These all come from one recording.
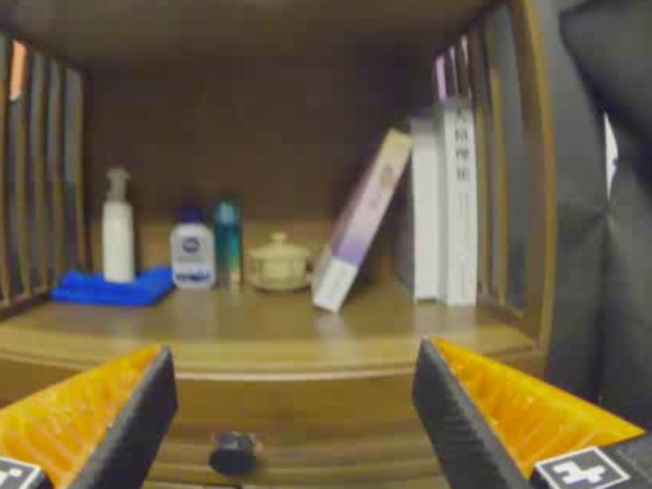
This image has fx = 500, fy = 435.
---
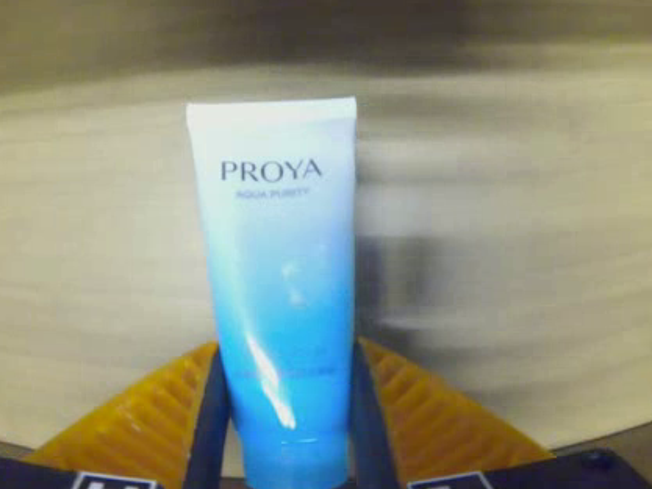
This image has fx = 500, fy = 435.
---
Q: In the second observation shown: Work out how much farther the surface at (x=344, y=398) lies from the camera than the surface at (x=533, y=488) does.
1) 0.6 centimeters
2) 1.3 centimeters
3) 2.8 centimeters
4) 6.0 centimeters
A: 4
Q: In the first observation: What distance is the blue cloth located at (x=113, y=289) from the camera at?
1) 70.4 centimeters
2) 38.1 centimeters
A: 1
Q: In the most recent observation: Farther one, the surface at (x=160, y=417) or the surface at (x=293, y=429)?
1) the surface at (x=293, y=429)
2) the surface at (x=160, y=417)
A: 1
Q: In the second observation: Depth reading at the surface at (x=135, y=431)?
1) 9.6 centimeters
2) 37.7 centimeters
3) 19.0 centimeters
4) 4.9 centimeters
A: 1
